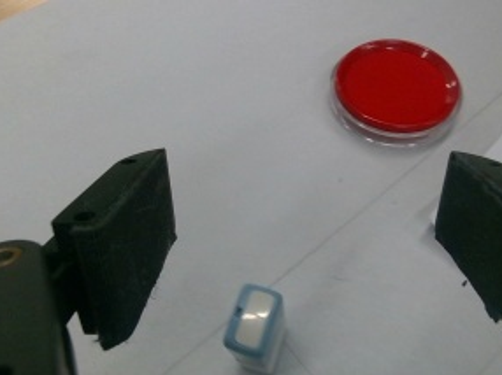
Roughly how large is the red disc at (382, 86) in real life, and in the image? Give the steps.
Physical span ≈ 7.5 cm
Opposite edges: (336, 86), (458, 86)
Apparent span = 458 - 336 = 122 px
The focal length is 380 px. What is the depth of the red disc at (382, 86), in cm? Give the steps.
Distance = focal length · physical span / apparent span = 380 · 7.5 / 122 = 23.4 cm
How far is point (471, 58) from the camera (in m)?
0.26
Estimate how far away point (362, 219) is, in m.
0.20
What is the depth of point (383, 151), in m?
0.23
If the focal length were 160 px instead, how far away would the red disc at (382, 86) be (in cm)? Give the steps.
Distance = focal length · physical span / apparent span = 160 · 7.5 / 122 = 9.8 cm
